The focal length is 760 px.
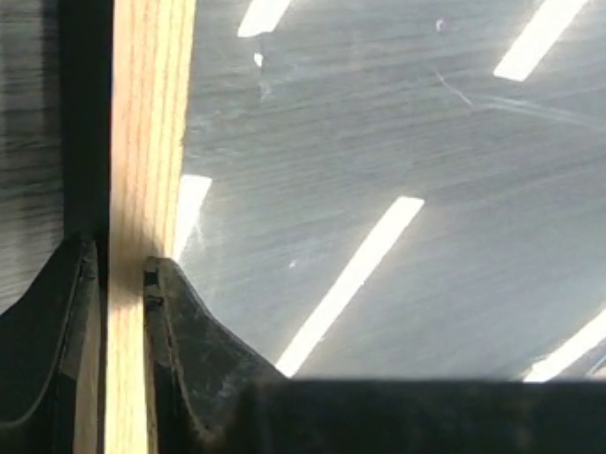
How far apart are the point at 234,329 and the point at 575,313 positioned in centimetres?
22.2

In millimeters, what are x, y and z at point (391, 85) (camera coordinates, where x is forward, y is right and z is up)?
(197, 21, 35)

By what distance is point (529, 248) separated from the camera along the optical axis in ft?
1.020

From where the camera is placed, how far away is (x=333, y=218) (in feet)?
0.711

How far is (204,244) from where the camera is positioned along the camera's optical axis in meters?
0.188

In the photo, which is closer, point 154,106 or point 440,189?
point 154,106

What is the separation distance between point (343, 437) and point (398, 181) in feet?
0.636

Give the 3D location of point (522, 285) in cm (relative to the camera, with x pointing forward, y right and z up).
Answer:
(32.8, 8.4, -2.2)

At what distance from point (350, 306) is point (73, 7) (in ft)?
0.506

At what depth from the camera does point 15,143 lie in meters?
0.134

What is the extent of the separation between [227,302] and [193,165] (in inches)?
2.10

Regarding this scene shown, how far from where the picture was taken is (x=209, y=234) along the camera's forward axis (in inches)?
7.36

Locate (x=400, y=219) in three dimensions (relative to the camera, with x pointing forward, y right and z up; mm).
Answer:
(240, 28, 2)

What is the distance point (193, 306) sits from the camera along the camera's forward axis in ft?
0.358

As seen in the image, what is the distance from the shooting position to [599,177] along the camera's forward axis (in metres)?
0.312

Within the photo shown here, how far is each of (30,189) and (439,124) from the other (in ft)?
0.396

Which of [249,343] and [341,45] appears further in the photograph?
[249,343]

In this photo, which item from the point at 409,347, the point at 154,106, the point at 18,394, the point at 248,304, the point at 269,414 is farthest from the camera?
the point at 409,347

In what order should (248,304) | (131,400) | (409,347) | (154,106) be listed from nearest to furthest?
(154,106) < (131,400) < (248,304) < (409,347)

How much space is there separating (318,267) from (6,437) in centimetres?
18.5

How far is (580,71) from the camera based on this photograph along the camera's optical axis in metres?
0.252

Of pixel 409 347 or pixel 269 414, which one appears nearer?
pixel 269 414

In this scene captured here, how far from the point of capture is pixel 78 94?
13.2cm
